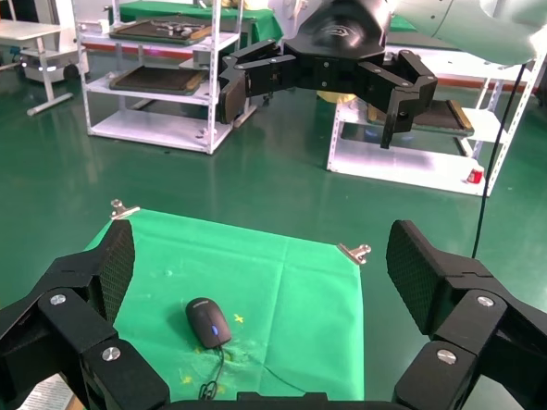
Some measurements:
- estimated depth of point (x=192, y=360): 24 in.
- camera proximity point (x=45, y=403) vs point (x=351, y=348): Point (x=45, y=403).
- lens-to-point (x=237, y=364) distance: 24 in.
